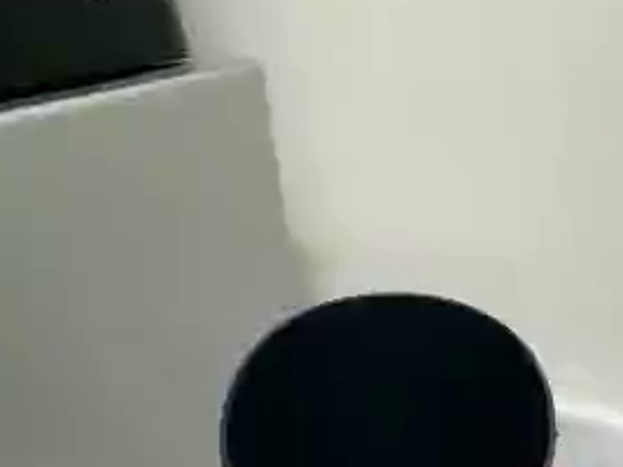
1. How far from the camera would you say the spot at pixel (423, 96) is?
38.6 cm
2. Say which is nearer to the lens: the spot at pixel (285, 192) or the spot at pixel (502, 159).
The spot at pixel (502, 159)
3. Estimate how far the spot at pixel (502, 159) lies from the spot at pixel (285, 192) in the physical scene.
17.6 cm
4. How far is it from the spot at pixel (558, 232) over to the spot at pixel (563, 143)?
5.6 cm
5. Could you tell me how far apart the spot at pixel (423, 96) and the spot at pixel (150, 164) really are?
18.5 cm
